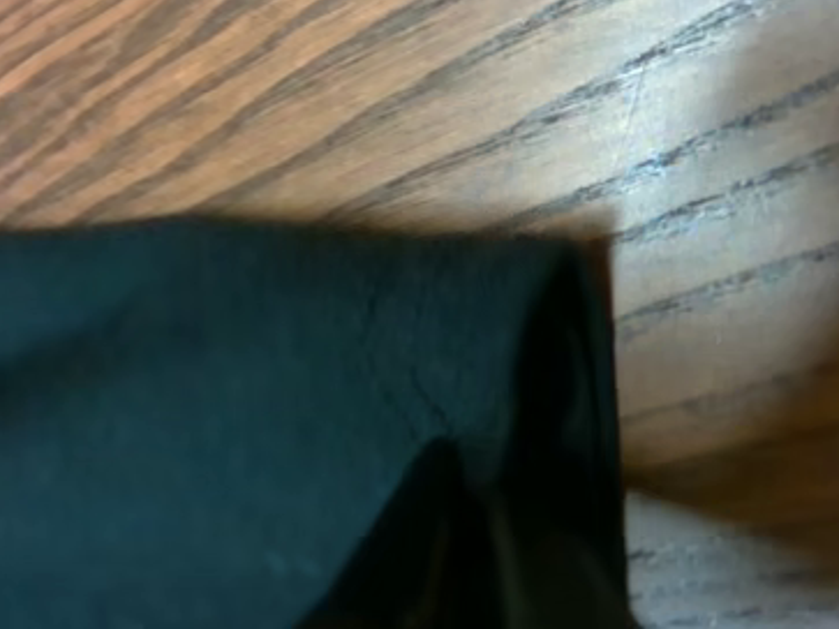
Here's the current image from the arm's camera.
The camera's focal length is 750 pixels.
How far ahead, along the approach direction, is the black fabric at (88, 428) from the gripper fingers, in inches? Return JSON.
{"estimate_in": 1.5}
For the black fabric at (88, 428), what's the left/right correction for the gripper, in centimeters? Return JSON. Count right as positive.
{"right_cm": -7.2}
